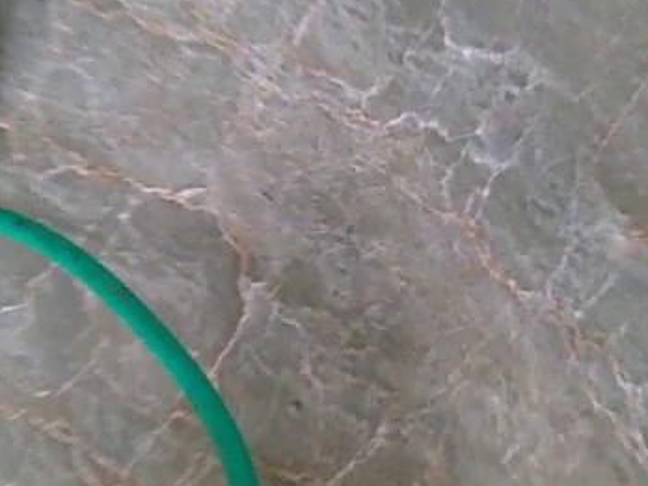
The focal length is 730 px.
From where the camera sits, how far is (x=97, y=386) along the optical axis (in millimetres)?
98

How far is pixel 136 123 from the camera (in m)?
0.10

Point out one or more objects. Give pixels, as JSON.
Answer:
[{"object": "green cable", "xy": [88, 270]}]

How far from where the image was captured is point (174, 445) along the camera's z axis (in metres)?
0.10

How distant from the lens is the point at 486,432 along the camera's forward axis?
102mm

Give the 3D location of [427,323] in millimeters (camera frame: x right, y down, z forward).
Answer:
(14, 11, 102)

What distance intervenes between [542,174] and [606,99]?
0.53 inches

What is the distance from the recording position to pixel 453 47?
0.10 meters

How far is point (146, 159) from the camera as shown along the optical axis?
0.10 meters

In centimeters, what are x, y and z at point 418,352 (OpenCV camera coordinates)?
(1.3, 1.5, 10.2)

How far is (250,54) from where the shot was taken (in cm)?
10.1

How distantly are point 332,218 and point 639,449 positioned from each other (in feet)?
0.18

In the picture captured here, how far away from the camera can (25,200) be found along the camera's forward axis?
3.85 inches

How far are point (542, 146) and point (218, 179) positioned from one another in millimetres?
45
